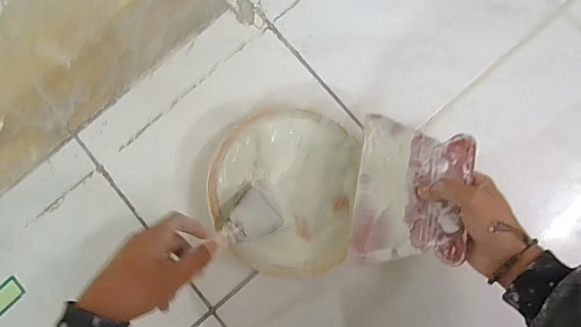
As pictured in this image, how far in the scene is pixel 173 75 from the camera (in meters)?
0.545

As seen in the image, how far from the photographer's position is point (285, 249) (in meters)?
0.501

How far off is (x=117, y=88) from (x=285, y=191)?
0.276 meters

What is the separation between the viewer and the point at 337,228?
0.506 meters

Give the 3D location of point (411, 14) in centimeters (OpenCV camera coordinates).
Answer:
(16.3, -20.0, 52.9)

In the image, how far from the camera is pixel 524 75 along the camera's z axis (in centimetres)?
51.6

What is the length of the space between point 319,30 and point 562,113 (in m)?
0.331

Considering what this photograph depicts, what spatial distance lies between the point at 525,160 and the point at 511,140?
30 mm

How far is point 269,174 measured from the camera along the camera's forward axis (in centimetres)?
52.2

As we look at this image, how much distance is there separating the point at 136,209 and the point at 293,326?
0.259 m

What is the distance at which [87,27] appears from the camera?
55.5 cm

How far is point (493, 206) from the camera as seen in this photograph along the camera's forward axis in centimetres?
37.4

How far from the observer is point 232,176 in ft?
1.722

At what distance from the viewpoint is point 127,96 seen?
55.0 centimetres

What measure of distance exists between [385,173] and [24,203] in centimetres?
48.3

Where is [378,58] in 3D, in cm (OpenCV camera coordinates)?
(11.8, -14.0, 52.9)

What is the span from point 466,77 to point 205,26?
1.177ft

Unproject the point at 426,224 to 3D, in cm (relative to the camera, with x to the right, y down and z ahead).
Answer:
(14.4, 6.4, 42.0)
